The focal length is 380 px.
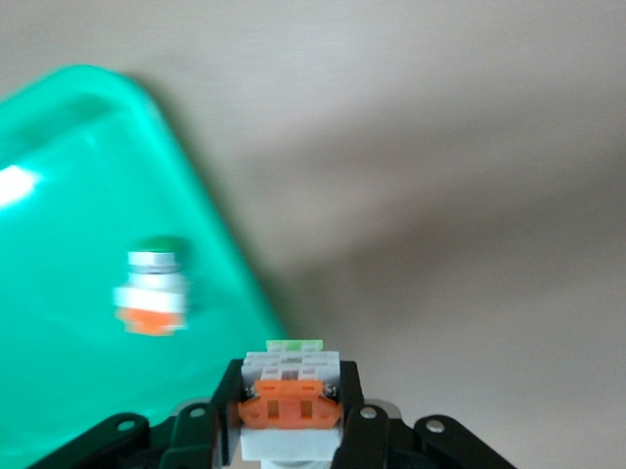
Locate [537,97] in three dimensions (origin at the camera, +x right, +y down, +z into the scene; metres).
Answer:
(0.127, -0.081, 0.216)

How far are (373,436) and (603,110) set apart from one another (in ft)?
0.744

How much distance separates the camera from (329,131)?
0.756 ft

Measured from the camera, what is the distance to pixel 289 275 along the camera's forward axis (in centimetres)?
27.0

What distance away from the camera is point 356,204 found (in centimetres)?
24.7

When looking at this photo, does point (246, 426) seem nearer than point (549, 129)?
Yes

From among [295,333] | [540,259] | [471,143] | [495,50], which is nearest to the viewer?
[495,50]

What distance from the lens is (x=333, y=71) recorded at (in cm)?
21.7

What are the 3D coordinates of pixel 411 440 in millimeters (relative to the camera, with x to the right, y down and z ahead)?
(28, 59, 110)

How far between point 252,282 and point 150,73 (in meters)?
0.141

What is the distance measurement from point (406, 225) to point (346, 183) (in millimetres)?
49

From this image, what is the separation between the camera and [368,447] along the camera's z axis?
0.308 ft

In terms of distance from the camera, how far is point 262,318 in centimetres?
24.9

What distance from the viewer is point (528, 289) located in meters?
0.262

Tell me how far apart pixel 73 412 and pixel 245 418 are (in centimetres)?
28.4

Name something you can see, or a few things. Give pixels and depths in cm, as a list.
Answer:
- green tray (78,195): 25.5 cm
- white-bodied green button (290,386): 14.0 cm

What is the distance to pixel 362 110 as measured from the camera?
0.738 feet

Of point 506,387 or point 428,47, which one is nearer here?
point 428,47
